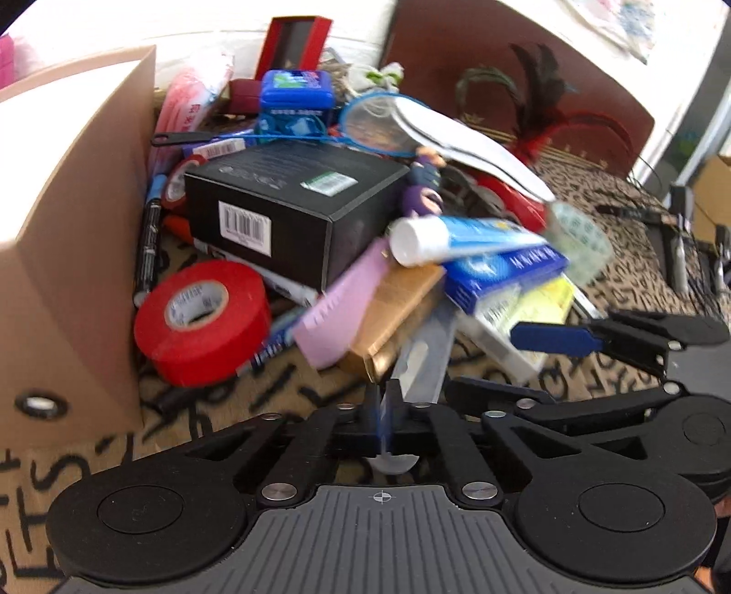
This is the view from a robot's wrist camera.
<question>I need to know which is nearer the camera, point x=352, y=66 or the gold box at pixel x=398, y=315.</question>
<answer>That would be the gold box at pixel x=398, y=315.</answer>
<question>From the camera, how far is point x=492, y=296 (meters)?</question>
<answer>Looks like 0.203 m.</answer>
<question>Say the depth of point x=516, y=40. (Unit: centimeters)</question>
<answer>It's 37.2 cm away.</answer>
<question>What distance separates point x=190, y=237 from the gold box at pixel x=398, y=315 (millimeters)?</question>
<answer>It's about 145 mm.</answer>
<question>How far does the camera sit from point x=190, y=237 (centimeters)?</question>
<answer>Point x=190, y=237 sits about 19.6 cm away.</answer>
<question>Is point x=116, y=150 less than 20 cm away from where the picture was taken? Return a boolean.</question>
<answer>True</answer>
